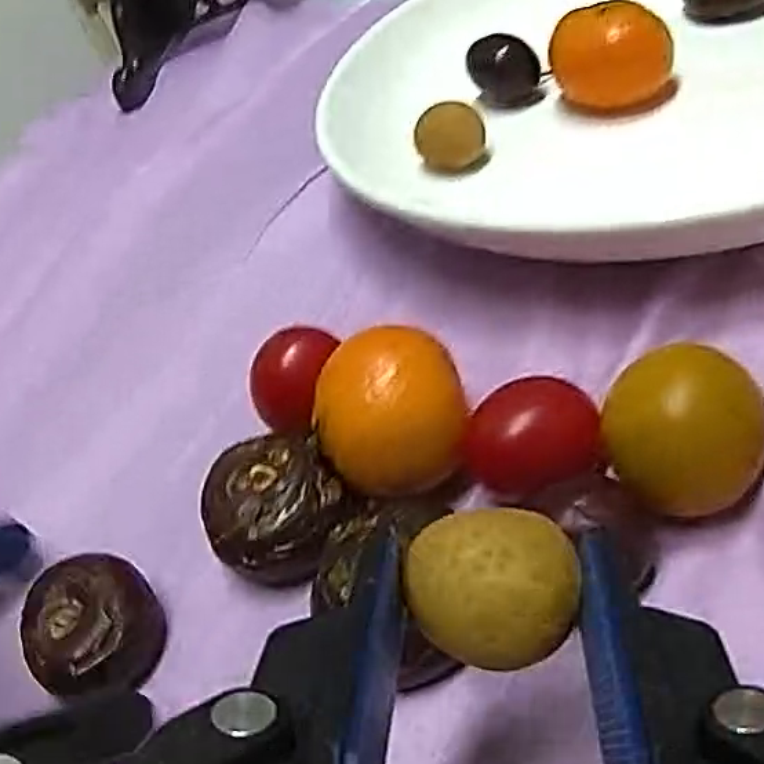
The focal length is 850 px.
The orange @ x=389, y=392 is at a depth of 18.8 cm.
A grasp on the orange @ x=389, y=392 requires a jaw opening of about 3.5 cm.
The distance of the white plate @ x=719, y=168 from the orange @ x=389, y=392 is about 13.3 cm.
